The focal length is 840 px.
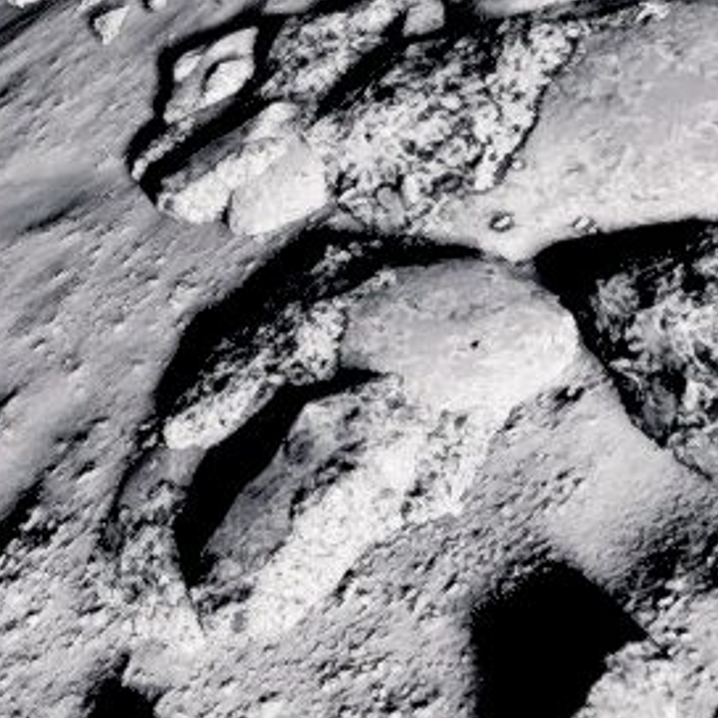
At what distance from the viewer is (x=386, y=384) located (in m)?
3.86

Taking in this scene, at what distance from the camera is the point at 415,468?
3.73m

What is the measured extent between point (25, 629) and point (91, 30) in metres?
6.76

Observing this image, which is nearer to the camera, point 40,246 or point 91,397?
point 91,397

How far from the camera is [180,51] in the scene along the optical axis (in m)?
7.32

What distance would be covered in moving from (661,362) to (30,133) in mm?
6397

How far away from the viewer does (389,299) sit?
162 inches

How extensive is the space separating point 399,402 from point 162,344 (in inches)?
68.1

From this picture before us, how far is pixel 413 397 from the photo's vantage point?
3.84m

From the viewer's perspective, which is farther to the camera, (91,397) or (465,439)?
(91,397)

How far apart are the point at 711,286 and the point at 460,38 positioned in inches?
88.5

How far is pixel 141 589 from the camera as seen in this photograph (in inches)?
153

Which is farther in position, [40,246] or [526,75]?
[40,246]

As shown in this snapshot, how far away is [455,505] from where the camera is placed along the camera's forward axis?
3.66 metres

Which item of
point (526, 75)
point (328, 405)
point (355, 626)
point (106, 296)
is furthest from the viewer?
point (106, 296)

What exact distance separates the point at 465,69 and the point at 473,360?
1804 mm

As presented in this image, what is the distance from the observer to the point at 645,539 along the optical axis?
131 inches

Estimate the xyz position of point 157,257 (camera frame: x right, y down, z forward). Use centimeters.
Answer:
(-136, -69, 549)

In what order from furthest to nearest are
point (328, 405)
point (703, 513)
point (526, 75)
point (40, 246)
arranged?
point (40, 246) → point (526, 75) → point (328, 405) → point (703, 513)

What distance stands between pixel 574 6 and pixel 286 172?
187cm

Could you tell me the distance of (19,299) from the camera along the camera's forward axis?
5.88 meters

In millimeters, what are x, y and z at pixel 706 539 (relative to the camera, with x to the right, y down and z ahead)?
(1201, 608, 3267)

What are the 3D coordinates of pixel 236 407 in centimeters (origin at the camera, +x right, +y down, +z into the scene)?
(-62, 22, 416)
